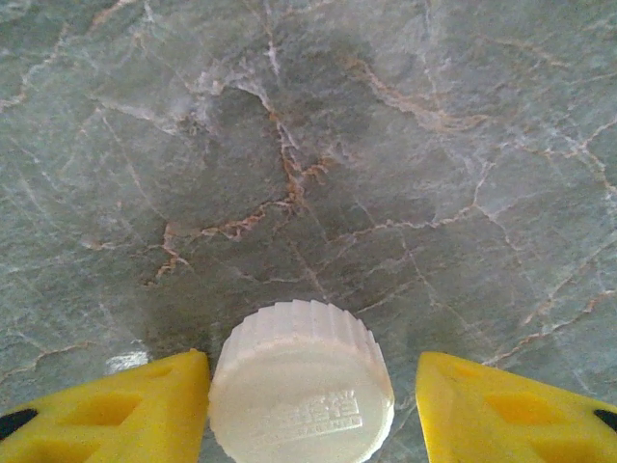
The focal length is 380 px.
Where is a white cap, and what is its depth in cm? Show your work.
Location: (301, 391)
Edges: (213, 381), (389, 381)
Size in the image = 389 - 213 = 176 px
Actual size ≈ 3.8 cm
Depth = focal length * actual size / size in the image = 380 * 3.8 / 176 = 8.2 cm
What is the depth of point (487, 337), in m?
0.095
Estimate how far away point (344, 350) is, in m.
0.078
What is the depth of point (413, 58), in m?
0.073
